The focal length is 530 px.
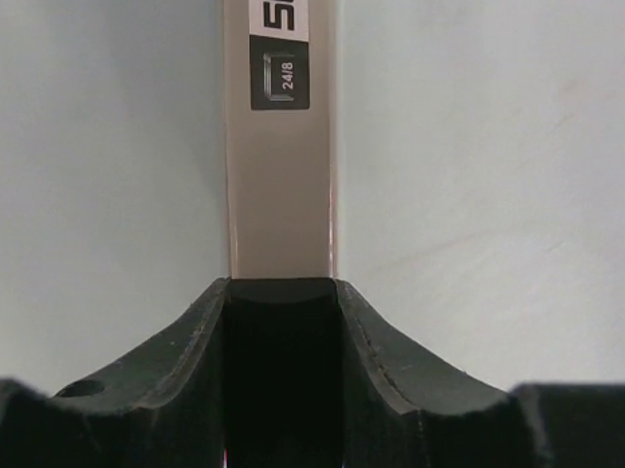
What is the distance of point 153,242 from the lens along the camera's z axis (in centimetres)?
16.9

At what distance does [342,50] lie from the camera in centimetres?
15.2

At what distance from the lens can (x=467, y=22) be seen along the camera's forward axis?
5.90 inches

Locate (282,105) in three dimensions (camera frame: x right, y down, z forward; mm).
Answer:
(-7, -29, 116)

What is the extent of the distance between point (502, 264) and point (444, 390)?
4.11 inches

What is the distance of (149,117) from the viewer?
158mm

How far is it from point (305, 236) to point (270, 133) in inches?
0.97

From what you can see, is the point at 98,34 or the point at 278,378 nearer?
the point at 278,378

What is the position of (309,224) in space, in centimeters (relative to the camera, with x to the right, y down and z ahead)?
(-0.1, -0.2, 12.0)

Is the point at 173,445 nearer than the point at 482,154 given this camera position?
Yes

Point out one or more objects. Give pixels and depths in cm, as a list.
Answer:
- stapler (279, 148): 11.7 cm

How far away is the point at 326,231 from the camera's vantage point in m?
0.121

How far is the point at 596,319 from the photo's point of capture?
0.173m

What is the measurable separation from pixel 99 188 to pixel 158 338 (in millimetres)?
84

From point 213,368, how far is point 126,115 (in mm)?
89

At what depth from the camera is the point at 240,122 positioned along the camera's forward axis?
11.7cm

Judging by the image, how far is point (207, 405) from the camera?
0.335 ft

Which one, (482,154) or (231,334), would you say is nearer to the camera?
(231,334)
